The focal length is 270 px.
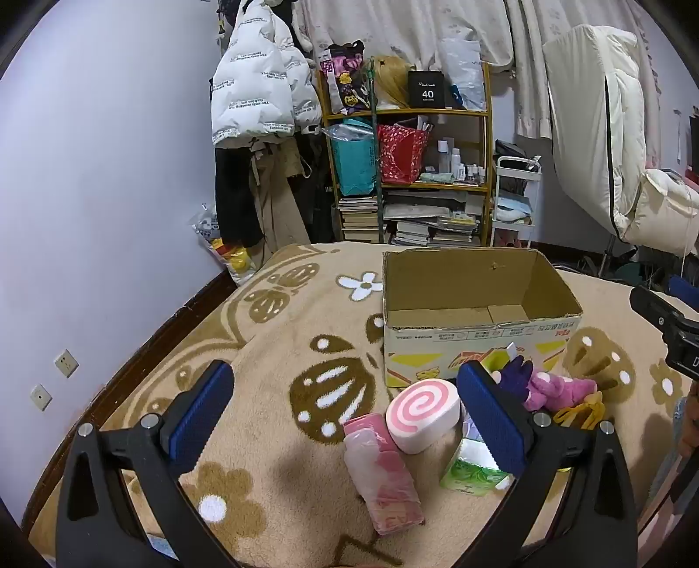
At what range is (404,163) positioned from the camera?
39.29 inches

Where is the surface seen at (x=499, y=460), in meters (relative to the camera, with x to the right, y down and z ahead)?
(0.048, 0.055, 0.061)

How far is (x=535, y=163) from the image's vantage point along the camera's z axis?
0.762m

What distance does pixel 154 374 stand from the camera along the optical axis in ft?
1.193

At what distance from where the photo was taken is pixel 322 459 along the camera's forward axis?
0.247m

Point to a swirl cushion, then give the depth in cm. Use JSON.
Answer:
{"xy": [421, 413], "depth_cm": 22.9}

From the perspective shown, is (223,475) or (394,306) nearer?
(223,475)

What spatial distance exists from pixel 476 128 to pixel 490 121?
272mm

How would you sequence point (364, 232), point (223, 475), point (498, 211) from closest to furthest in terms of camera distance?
point (223, 475) → point (498, 211) → point (364, 232)

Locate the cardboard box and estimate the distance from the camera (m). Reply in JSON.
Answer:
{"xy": [475, 344], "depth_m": 0.248}

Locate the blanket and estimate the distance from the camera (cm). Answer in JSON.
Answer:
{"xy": [279, 331], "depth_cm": 40.1}

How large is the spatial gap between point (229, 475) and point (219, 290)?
1.191 metres

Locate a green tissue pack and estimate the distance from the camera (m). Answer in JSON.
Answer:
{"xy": [472, 471], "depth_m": 0.166}

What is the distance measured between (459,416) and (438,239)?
3.342 ft

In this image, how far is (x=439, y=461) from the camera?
227 mm

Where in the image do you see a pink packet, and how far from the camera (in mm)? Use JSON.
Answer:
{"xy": [380, 471], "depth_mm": 210}

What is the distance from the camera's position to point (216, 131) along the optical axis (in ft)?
2.299

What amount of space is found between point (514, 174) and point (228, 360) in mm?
1086

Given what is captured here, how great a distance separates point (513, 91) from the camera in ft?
2.698

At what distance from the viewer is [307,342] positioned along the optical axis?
384 mm

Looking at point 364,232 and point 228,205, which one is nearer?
point 228,205

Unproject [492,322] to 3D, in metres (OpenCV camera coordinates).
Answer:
(0.225, 0.058, 0.367)
